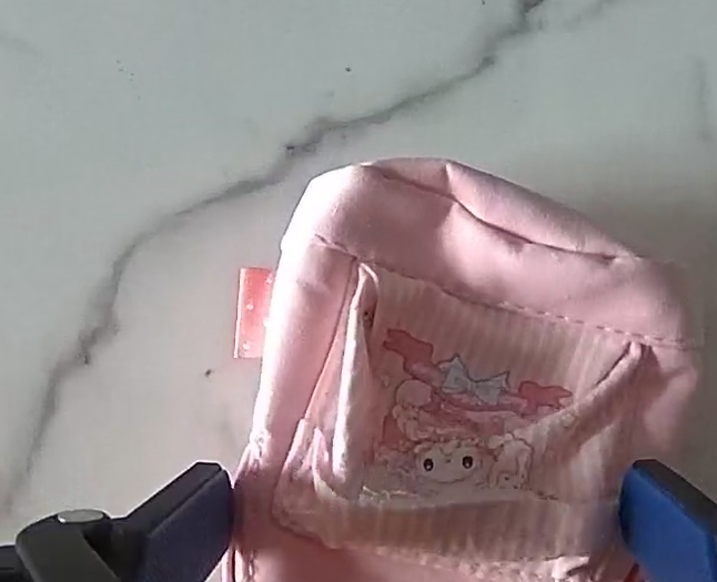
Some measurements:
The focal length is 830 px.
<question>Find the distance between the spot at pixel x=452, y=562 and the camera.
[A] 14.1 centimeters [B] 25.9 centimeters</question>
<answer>A</answer>
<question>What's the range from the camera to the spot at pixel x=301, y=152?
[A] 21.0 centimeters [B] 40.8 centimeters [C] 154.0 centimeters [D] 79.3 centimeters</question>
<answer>A</answer>
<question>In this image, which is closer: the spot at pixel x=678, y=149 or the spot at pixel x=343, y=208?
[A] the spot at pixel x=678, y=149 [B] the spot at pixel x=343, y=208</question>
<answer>B</answer>
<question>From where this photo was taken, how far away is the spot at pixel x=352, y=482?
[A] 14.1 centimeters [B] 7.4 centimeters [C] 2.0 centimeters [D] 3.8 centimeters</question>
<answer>A</answer>
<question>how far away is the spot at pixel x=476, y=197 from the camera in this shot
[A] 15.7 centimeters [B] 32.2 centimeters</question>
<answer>A</answer>
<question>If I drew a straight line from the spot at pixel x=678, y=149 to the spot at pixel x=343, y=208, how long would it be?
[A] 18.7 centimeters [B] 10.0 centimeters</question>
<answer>B</answer>
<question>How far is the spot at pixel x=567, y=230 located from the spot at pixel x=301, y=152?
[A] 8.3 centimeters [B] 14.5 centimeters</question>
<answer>A</answer>
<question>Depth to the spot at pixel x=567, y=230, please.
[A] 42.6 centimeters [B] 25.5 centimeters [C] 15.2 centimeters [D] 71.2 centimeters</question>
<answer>C</answer>
